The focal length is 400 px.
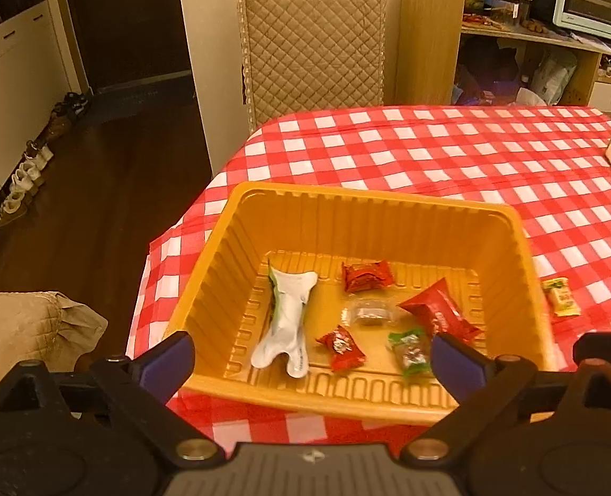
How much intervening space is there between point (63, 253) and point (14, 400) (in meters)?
1.683

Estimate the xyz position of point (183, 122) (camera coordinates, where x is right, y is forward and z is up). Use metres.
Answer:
(-0.710, 2.144, 0.727)

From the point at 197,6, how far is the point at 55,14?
1.901m

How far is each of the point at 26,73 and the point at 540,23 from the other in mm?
2659

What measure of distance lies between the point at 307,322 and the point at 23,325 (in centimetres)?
74.0

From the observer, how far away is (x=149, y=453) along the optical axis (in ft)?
0.182

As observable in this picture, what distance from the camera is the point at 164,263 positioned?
0.390 meters

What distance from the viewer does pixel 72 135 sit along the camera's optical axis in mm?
2179

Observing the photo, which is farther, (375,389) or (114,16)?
(114,16)

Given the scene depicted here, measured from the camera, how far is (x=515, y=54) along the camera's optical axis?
1.173 m

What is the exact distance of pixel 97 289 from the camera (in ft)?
4.308

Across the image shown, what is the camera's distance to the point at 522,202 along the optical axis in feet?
1.442

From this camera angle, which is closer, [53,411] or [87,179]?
[53,411]

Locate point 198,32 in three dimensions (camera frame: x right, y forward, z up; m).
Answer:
(-0.357, 1.130, 0.708)

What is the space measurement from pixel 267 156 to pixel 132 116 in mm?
2190

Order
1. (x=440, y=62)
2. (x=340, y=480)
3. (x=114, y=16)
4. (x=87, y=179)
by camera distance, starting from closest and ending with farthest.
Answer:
(x=340, y=480)
(x=440, y=62)
(x=87, y=179)
(x=114, y=16)

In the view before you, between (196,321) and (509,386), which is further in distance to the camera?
(196,321)

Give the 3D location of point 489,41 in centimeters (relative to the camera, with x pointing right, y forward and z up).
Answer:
(66.0, 116.8, 74.3)

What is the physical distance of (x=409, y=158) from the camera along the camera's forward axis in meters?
0.506

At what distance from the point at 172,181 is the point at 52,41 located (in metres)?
1.670

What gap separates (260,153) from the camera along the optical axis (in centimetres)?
52.2

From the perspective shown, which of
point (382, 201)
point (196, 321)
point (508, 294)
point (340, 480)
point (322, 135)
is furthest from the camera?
point (322, 135)

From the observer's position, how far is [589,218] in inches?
16.39
